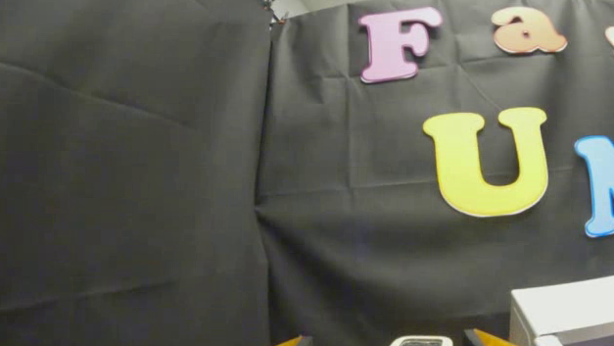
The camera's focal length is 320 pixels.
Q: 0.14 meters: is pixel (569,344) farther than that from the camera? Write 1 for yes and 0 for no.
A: 1
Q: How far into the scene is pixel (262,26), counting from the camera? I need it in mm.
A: 1063 millimeters.
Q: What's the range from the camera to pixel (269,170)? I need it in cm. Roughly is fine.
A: 94 centimeters.
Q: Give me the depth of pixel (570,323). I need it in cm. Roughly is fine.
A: 28 centimeters.
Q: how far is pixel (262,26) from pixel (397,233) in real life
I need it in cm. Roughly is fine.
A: 95 centimeters.
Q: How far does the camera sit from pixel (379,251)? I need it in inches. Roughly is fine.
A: 30 inches.
